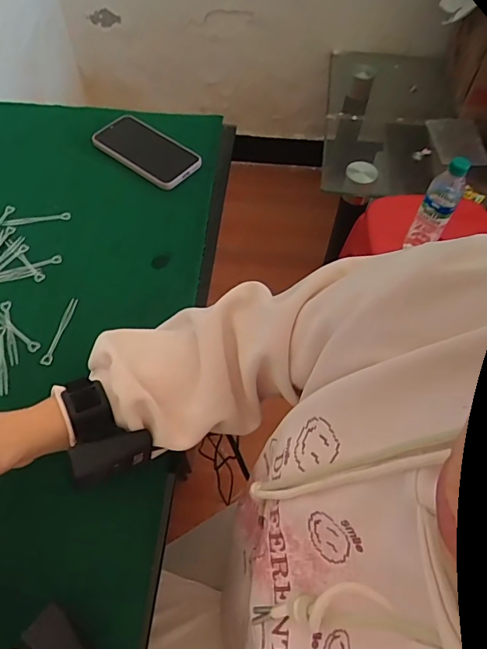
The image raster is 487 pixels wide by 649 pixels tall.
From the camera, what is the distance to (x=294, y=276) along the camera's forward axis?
147.2 cm

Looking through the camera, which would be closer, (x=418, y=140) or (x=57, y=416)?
(x=57, y=416)

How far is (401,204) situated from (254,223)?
1.995ft

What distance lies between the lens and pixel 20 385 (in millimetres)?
488

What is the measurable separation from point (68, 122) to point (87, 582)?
24.11 inches

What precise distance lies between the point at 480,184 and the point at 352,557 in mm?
1029

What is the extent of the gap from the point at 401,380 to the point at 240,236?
126.9 cm

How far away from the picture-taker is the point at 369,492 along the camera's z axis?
0.265 meters

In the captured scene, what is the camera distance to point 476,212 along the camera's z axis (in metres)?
1.054

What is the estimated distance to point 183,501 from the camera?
108.1 centimetres

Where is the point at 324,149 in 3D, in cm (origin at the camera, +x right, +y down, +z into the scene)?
(28.1, -61.2, 164.6)

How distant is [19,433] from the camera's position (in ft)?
1.277

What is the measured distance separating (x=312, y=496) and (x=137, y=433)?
180mm

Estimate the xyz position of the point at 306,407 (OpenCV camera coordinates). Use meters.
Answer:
(0.047, 0.061, 0.346)

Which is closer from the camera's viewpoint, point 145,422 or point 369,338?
point 369,338

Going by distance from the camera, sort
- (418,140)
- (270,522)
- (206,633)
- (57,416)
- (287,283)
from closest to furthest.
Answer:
(270,522)
(57,416)
(206,633)
(418,140)
(287,283)

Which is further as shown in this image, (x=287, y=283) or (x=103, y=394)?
(x=287, y=283)

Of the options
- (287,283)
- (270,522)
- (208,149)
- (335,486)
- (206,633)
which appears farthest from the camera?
(287,283)

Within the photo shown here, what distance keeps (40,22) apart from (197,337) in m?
1.323

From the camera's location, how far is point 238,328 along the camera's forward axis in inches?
17.29

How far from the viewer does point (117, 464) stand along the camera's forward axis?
0.393 m

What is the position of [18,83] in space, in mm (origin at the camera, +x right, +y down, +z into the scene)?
(-581, -622, 1217)

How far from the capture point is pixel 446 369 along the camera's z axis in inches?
10.45
